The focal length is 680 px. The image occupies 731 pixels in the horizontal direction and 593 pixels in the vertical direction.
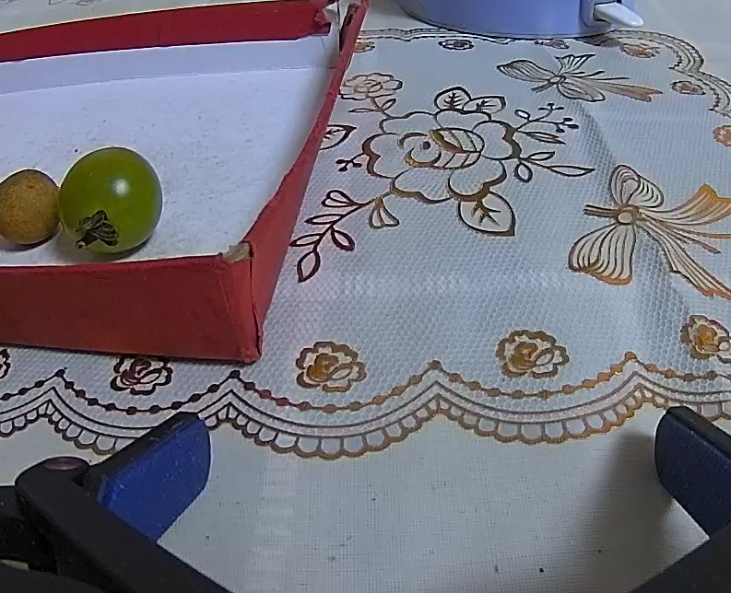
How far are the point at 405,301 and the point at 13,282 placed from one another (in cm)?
10.8

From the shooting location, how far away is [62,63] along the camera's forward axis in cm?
31.9

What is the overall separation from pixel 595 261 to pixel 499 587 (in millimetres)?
111

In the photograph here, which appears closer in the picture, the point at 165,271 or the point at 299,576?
the point at 299,576

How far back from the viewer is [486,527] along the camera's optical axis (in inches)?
5.47

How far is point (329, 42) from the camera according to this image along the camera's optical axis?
30.2 centimetres

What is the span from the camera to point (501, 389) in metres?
0.17

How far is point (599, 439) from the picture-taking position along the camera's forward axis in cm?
15.3

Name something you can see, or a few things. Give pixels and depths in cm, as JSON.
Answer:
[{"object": "green tomato", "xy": [112, 199], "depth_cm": 19.8}, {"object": "red tray", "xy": [222, 277], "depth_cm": 16.0}]

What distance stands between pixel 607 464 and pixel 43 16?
488mm

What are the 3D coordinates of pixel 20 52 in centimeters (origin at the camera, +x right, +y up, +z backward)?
(-18.6, 12.5, -31.9)

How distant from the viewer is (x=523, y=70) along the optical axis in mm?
312

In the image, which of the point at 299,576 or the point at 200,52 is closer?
the point at 299,576

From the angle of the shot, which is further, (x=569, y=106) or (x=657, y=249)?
(x=569, y=106)

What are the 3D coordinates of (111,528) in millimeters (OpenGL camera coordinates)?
(-31, -28, -76)

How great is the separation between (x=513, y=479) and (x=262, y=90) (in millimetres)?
214

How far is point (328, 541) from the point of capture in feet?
0.46

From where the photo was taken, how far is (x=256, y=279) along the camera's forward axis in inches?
6.84
